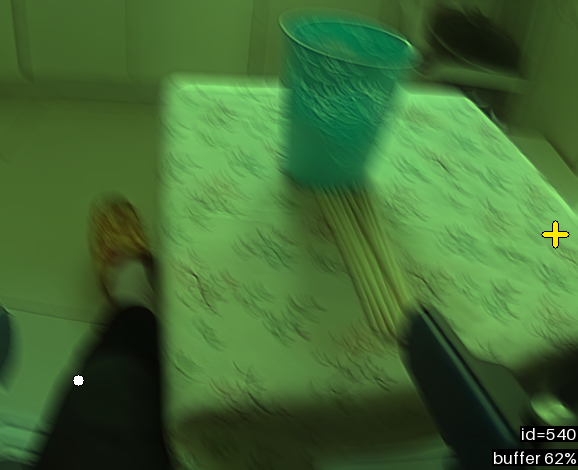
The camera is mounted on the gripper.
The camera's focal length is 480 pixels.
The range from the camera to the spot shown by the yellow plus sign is 20 in.
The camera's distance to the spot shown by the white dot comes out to 15 in.
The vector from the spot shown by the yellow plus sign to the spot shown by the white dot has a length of 21 in.
